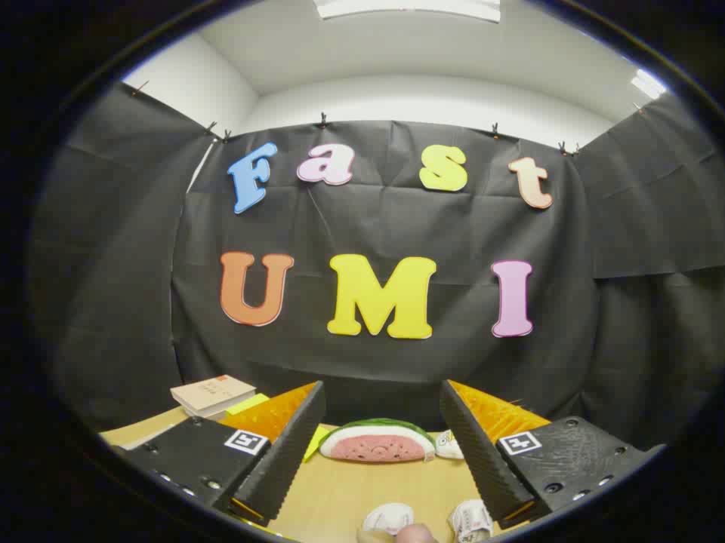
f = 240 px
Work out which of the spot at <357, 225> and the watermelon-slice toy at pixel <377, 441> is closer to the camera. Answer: watermelon-slice toy at pixel <377, 441>
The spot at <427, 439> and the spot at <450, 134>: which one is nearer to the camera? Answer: spot at <427, 439>
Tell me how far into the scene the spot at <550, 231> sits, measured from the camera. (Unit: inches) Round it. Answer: 28
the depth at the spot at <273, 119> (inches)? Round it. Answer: 38
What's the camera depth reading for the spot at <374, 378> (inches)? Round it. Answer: 28
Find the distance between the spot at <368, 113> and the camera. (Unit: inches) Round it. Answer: 36
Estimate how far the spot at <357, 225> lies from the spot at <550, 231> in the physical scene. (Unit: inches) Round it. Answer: 29
